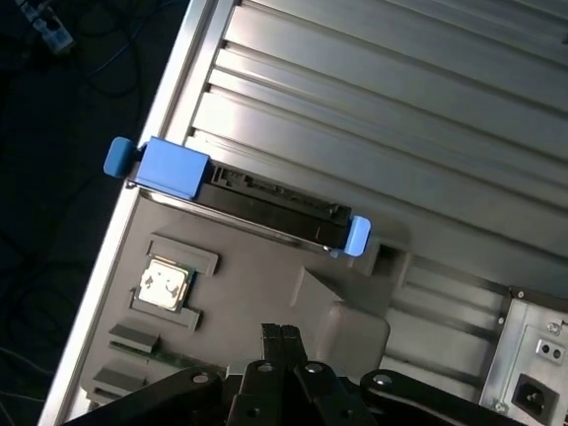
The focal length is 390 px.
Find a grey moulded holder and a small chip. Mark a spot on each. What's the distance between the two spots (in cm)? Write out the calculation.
Grey moulded holder: pixel (233, 278), depth ≈ 31.3 cm
Small chip: pixel (164, 283), depth ≈ 30.0 cm
Offset across the image ≈ 5.2 cm
Depth offset = 31.3 - 30.0 = 1.3 cm
Total distance = √(offset across the image² + depth offset²) = √(5.2² + 1.3²) = 5.4 cm
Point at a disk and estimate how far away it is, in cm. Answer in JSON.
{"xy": [267, 199], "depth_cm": 16.9}
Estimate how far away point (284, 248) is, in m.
0.314
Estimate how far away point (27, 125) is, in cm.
115.4
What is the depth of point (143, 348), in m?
0.285
